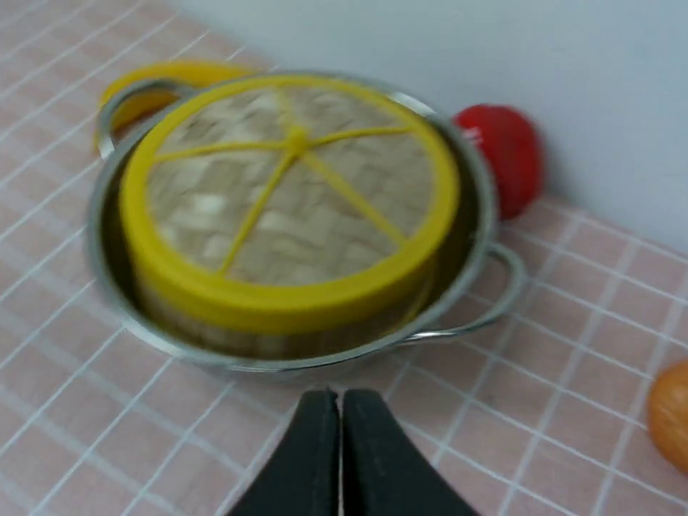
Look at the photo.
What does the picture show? It shows a robot gripper in front of a metal pot holding a yellow-rimmed woven basket on a pink checked surface.
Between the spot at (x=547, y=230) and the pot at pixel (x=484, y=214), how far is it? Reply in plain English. Straight line: 12.8 centimetres.
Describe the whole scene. A round woven basket with a yellow rim and yellow spokes on top sits inside a two-handled metal pot on a pink surface with a white grid pattern. A yellow object and a red object are partly hidden behind the pot, and a round orange-brown item is cut off at the right edge. Dark gripper fingers reach in from the bottom, and a plain pale wall is behind.
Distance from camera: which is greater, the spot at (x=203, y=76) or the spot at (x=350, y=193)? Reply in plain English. The spot at (x=203, y=76), it's more distant.
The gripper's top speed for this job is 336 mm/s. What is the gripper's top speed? The gripper's top speed is 336 mm/s.
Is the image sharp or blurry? Blurry
